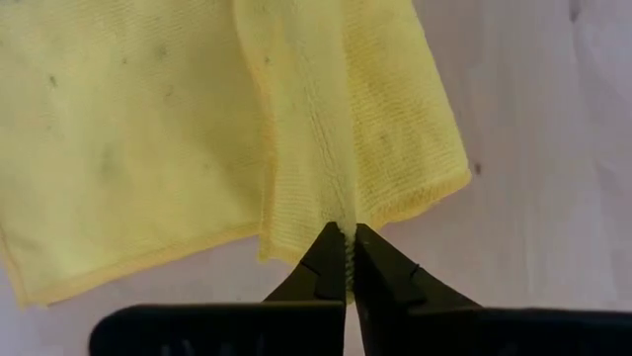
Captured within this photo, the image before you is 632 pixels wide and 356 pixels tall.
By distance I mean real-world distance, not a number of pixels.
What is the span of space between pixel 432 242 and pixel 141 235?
14.3 centimetres

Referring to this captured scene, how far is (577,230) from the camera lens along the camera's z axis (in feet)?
0.464

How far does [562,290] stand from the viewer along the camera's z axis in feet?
0.475

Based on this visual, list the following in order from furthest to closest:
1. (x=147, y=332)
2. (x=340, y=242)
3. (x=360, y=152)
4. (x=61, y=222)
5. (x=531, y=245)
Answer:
(x=61, y=222) > (x=531, y=245) > (x=360, y=152) > (x=340, y=242) > (x=147, y=332)

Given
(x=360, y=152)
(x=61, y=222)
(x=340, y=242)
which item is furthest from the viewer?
(x=61, y=222)

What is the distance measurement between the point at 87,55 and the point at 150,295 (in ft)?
0.408

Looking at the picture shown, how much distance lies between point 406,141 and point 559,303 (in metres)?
0.108

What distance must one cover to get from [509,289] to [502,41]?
11.2cm

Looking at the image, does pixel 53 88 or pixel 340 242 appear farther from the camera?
pixel 53 88

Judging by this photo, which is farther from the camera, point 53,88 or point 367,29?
point 53,88

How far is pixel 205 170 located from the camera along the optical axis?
6.04 inches

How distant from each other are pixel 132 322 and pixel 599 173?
7.01 inches

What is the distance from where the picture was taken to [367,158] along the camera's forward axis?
0.123 metres

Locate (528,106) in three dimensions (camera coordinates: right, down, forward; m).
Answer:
(0.092, -0.033, 0.139)

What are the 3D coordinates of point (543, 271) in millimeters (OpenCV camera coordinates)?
(103, 41, 145)

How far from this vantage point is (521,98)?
5.47 inches

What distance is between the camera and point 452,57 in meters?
0.141

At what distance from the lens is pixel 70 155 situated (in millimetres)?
160

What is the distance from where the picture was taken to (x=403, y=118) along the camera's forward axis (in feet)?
0.401

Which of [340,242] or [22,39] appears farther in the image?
[22,39]

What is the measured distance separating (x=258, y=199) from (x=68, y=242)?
0.348ft

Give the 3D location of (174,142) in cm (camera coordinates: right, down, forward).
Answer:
(-7.0, -1.8, 15.4)

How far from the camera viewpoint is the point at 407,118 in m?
0.122
